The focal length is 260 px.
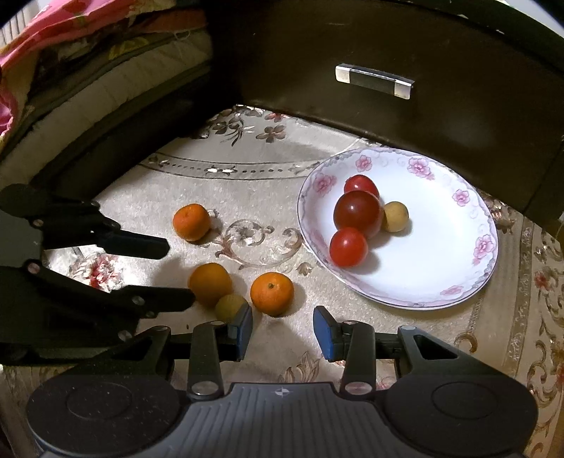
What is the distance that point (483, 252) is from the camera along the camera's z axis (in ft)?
0.563

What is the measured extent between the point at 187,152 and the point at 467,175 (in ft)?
1.202

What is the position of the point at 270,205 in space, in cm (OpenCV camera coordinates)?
(-1.3, -4.3, 25.9)

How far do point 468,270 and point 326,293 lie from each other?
0.121 m

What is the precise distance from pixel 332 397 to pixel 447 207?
24.2 centimetres

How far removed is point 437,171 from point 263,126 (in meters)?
0.244

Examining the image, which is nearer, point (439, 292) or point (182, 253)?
point (439, 292)

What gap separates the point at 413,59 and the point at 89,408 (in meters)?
0.330

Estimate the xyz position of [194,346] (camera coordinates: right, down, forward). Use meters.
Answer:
(-0.029, 0.032, 0.078)

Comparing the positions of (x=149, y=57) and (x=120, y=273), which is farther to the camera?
(x=149, y=57)

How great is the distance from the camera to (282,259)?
22.0 cm

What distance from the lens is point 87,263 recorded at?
0.226m

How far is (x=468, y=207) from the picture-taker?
0.205 m

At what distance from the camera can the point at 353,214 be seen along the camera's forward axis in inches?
7.43

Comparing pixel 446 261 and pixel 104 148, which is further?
pixel 104 148

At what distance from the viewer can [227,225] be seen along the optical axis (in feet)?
0.810

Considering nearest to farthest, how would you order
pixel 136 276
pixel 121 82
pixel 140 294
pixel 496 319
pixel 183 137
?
pixel 140 294
pixel 496 319
pixel 136 276
pixel 121 82
pixel 183 137

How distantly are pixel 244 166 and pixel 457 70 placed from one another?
10.49 inches

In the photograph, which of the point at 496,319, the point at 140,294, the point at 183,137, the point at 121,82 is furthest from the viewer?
the point at 183,137

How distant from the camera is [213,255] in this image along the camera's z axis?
227mm

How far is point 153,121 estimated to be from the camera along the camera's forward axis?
0.325 meters

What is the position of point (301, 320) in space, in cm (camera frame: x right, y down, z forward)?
(1.3, 5.3, 18.6)

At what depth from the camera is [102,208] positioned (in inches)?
10.89
